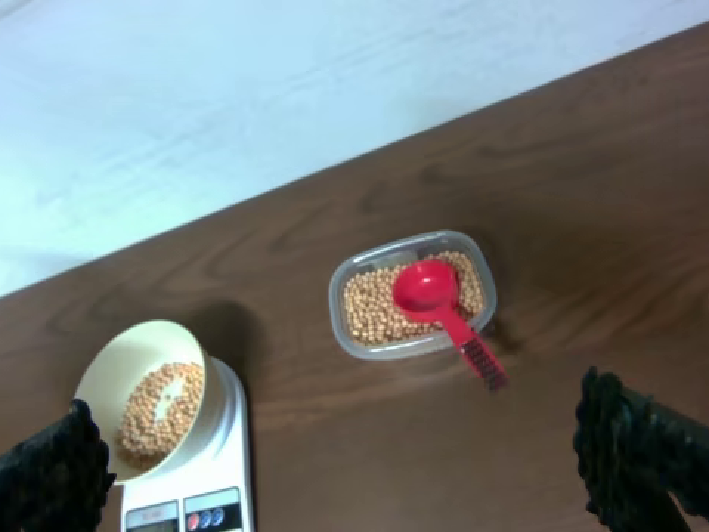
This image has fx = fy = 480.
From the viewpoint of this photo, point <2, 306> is 30.9 inches away.
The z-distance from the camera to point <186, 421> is 20.0 inches.
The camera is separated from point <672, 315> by 18.2 inches.
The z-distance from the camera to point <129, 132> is 23.1 inches.
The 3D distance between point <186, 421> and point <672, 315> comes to 19.5 inches.
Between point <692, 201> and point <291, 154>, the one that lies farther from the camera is point <291, 154>.
